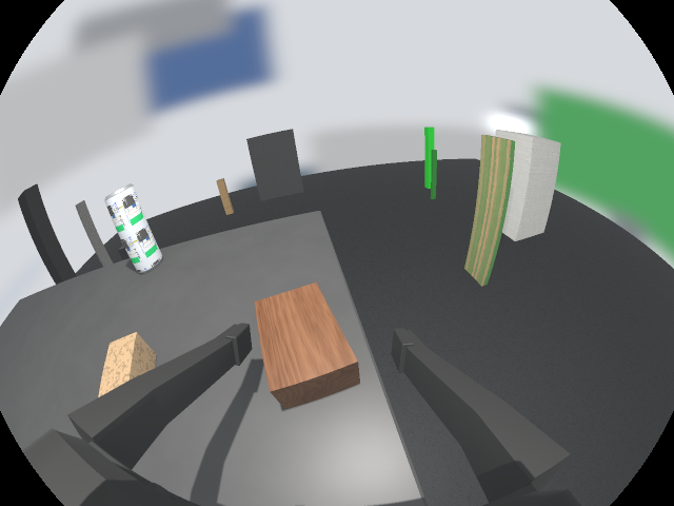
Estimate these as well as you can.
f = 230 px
How much further along its pointing direction must the tool tip go to reach the level of the can? Answer: approx. 11.7 centimetres
What advance is still needed to bring the fingertips level with pixel (255, 269)? Answer: approx. 12.3 centimetres
Looking at this wrist-camera photo, should the end effector go up or down to be pointed right at pixel (239, 276)? Answer: up
